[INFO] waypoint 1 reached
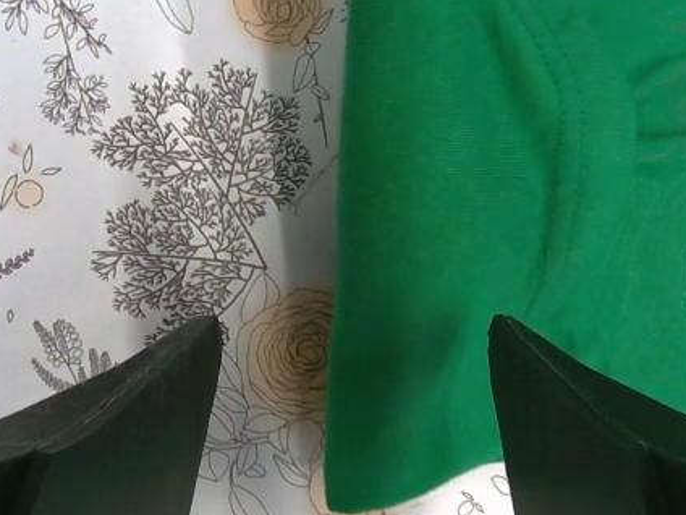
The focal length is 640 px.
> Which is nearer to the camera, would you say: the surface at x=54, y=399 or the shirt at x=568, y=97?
surface at x=54, y=399
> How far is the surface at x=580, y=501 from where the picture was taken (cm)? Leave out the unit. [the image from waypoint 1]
8.9
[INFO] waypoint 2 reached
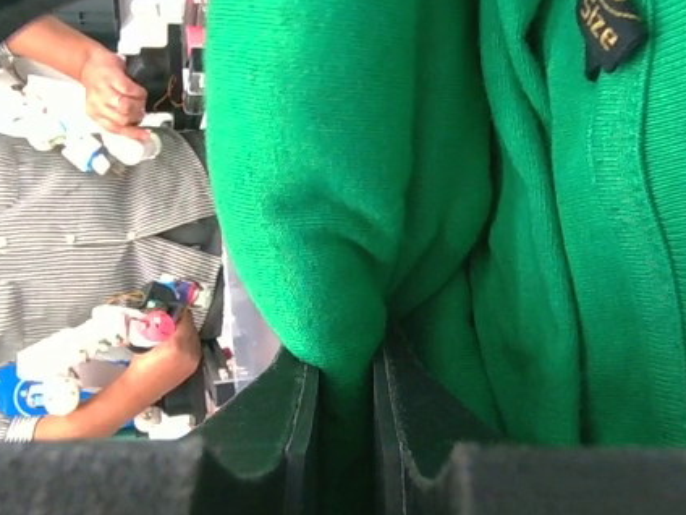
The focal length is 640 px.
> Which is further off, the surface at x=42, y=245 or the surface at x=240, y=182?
surface at x=42, y=245
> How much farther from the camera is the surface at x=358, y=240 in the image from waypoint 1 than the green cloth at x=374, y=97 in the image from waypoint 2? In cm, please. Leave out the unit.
5.1
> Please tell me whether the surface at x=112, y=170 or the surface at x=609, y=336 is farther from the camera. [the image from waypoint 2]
surface at x=112, y=170
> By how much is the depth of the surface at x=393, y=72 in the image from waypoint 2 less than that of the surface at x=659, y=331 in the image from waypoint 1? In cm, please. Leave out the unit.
10.4
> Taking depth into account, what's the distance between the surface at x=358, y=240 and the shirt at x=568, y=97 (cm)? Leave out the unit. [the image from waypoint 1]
8.1
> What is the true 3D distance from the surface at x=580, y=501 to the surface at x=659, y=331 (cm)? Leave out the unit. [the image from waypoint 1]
13.6
